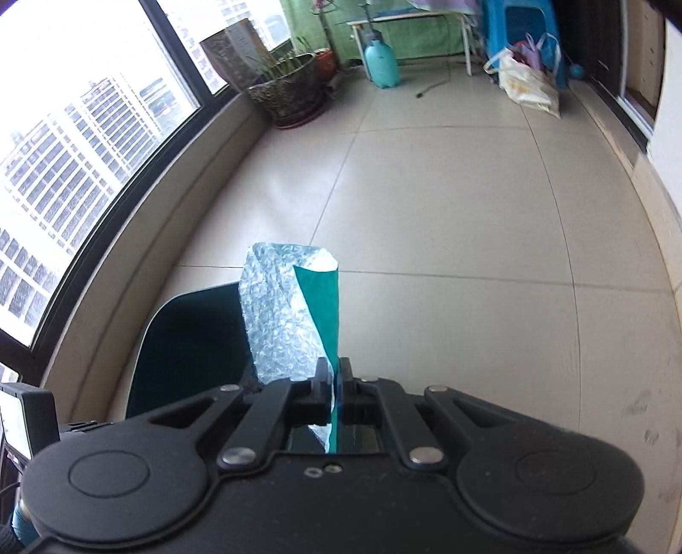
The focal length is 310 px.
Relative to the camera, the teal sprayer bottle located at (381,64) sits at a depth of 1048 millimeters.
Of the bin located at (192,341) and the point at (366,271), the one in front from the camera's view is the bin located at (192,341).
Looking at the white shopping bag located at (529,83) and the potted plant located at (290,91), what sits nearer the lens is the white shopping bag.
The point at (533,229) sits 564 millimeters from the camera.
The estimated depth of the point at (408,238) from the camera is 655 millimeters.
